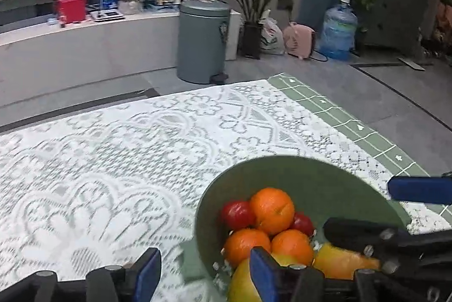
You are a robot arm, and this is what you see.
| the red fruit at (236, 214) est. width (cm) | 3.0 |
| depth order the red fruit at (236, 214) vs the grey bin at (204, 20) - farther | grey bin |
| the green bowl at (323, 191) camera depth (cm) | 31.2 |
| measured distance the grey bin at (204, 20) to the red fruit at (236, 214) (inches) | 50.5 |
